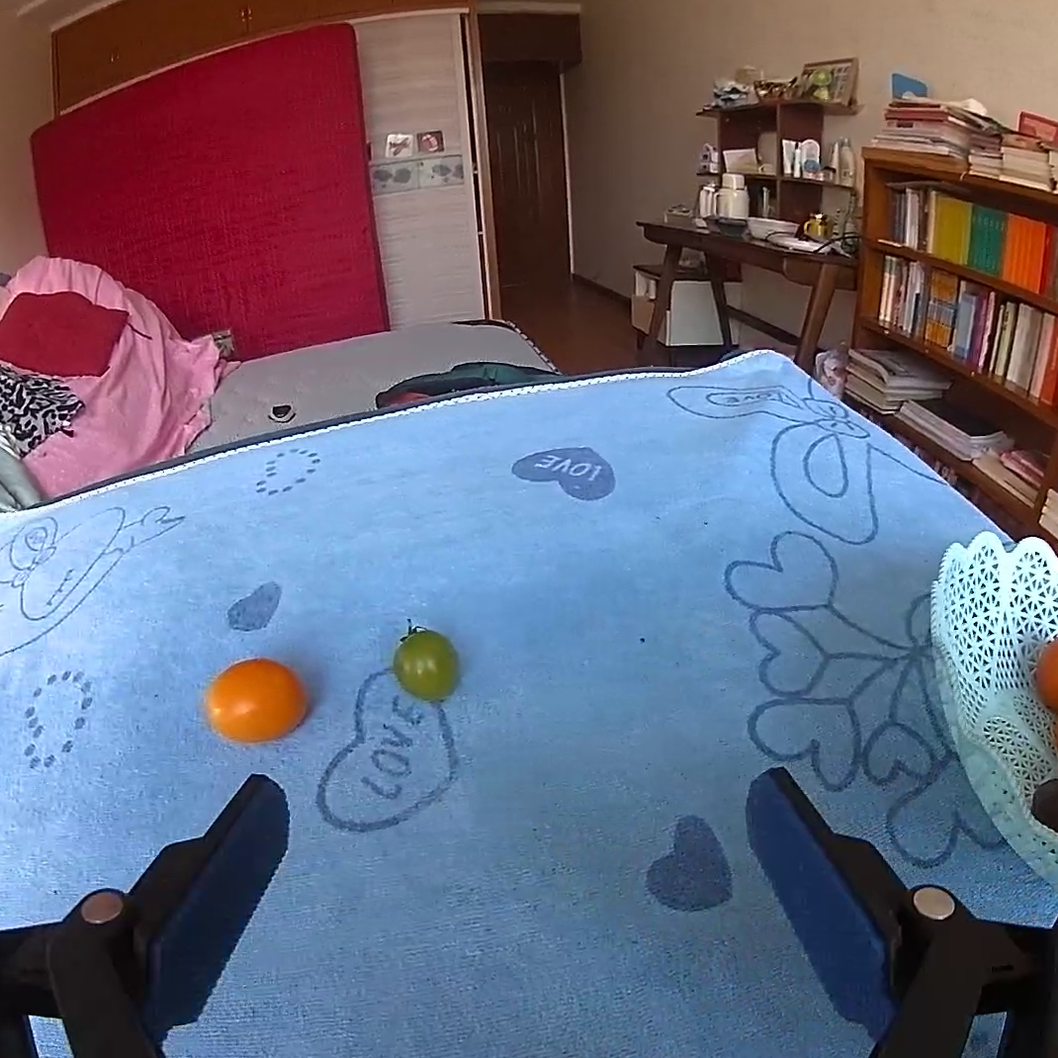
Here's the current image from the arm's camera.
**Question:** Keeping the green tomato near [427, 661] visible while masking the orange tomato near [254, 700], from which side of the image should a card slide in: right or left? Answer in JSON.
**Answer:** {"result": "left"}

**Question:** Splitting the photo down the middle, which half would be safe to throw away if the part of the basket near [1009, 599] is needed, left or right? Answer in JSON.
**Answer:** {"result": "left"}

